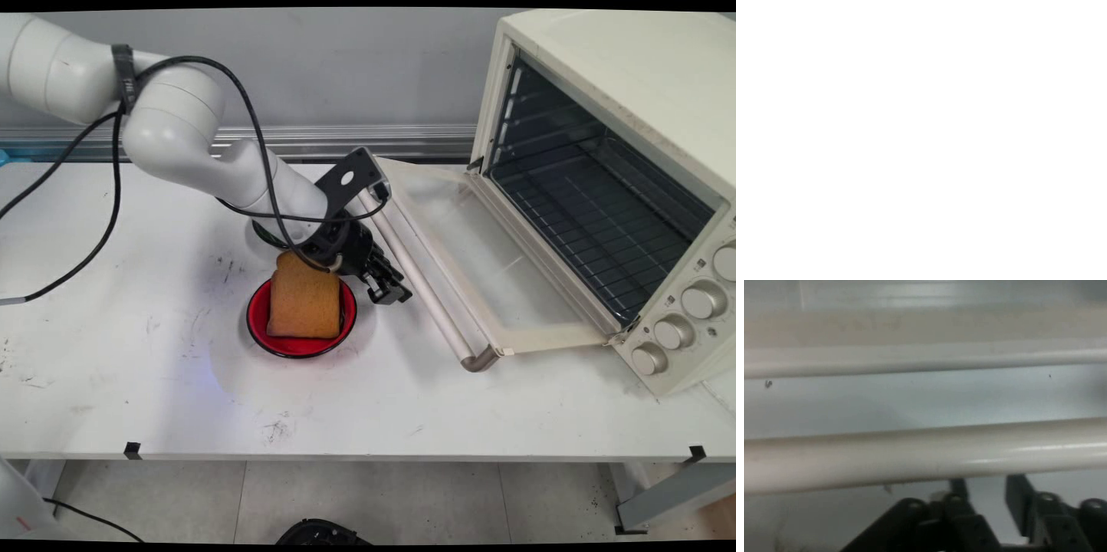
| pixel (x=779, y=389) camera range | 0.29 metres |
| lens-to-pixel (x=799, y=390) distance | 0.29 metres |
| distance camera to pixel (x=904, y=307) | 0.32 metres |
| extra depth of pixel (x=826, y=522) over pixel (x=838, y=471) | 0.11 metres |
